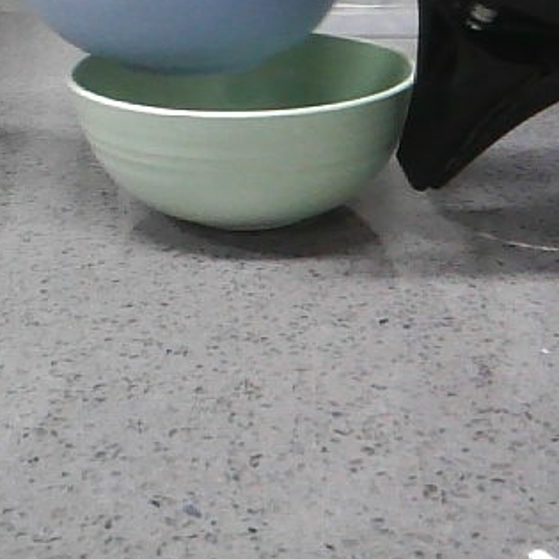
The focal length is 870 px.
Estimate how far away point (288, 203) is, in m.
0.30
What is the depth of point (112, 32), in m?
0.28
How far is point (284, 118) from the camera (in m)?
0.28
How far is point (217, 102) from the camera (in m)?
0.40
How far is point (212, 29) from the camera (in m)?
0.28
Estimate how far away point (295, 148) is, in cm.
28.4
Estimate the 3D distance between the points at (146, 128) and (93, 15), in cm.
4.0
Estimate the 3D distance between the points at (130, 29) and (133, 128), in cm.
3.2
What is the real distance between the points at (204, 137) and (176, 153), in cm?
1.2
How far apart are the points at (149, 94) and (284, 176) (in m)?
0.12
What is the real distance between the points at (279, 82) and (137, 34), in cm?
12.4
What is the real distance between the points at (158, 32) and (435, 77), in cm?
9.4
